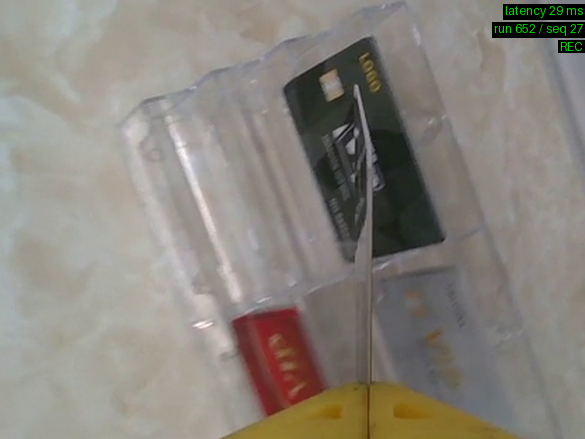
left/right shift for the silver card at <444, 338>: right: 0.034 metres
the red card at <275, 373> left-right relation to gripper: left
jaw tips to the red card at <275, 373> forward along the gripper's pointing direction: 0.117 metres
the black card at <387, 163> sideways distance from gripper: right: 0.009 metres
